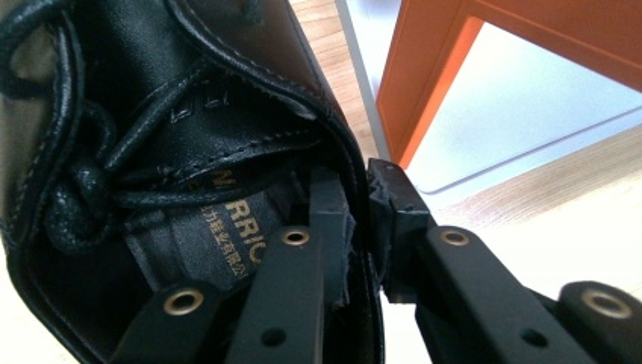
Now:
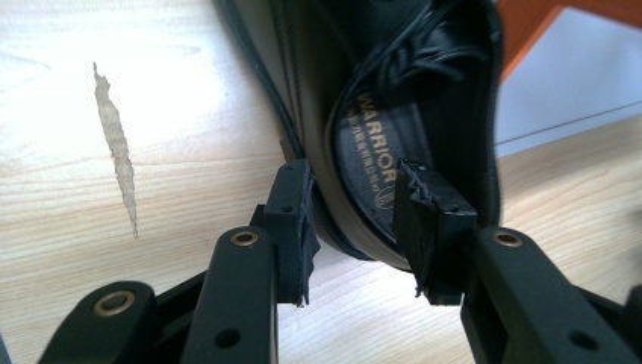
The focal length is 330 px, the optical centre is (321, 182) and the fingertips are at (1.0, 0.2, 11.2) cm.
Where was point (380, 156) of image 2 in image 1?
[252, 248]
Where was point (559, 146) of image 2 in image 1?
[557, 166]
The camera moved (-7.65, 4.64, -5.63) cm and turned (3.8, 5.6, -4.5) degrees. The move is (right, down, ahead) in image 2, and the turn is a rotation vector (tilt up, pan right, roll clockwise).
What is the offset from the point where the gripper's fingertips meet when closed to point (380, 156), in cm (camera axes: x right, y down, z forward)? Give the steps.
Match in image 1: (252, 248)
Lens distortion: small
Corrected for the turn = (252, 248) rotated by (-3.8, -5.6, 4.5) degrees = (210, 266)
Shift in x = 210 - 380 = -170 px
Pixels from centre = 210 - 321 = -111 px
Depth = (focal length * move right - pixels from centre * move ahead) / shift = (330 * (-7.65) - (-111) * (-5.63)) / (-170) = (-2524.5 - 624.93) / (-170) = -3149.43 / (-170) = 18.5 cm
Right of the camera = (x - centre x) * depth / focal length = (380 - 321) * 18.5 / 330 = 3.3 cm
Down from the camera = (y - centre y) * depth / focal length = (156 - 182) * 18.5 / 330 = -1.5 cm
From the fingertips = (right, down, depth) - fingertips = (3.3, -1.5, 18.5) - (1.0, 0.2, 11.2) = (2.3, -1.7, 7.3) cm
Between the fingers? no
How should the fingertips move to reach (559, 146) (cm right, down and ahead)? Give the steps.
Match in image 1: (557, 166)
Lens distortion: small
Corrected for the turn = (557, 166) rotated by (-3.8, -5.6, 4.5) degrees = (511, 204)
Shift in y = 204 - 146 = 58 px
Pixels from centre = 204 - 182 = 22 px
Depth = (focal length * move down - pixels from centre * move ahead) / shift = (330 * 4.64 - 22 * (-5.63)) / 58 = (1531.2 - (-123.86)) / 58 = 1655.06 / 58 = 28.5 cm
Right of the camera: about 20.9 cm
Down from the camera: about -3.1 cm
From the fingertips = (right, down, depth) - fingertips = (20.9, -3.1, 28.5) - (1.0, 0.2, 11.2) = (19.9, -3.3, 17.3) cm
Between the fingers? no
